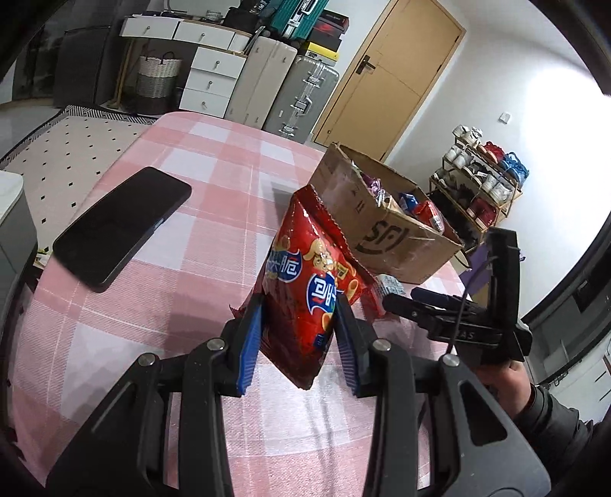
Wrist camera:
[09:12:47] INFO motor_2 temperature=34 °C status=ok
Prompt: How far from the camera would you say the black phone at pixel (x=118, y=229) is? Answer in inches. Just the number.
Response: 7.6

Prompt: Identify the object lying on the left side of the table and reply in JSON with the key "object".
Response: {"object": "black phone"}

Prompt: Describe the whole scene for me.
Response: A table with a pink and white checked cloth stands in a room, holding several items, including a shiny red packet and an open cardboard box. Behind it are suitcases, white drawers, a wooden door and a rack of shoes. A gripper reaches in from the bottom of the view, and a person's hand holds a black device on the right.

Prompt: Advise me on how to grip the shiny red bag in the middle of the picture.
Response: Hold it gently by a crimped edge so that the contents aren't crushed and the bag doesn't burst.

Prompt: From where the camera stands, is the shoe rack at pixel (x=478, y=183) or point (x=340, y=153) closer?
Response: point (x=340, y=153)

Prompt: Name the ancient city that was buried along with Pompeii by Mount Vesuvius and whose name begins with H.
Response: Herculaneum

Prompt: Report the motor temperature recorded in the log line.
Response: The recorded motor temperature is 34 °C.

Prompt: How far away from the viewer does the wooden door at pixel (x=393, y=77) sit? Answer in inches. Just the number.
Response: 89.7

